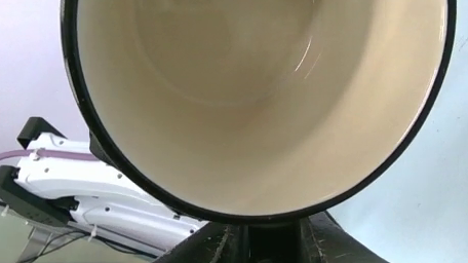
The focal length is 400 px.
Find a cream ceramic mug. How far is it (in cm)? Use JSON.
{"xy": [257, 49], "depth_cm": 13.4}
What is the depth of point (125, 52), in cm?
10.5
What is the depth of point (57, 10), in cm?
62.2
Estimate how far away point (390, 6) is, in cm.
11.4
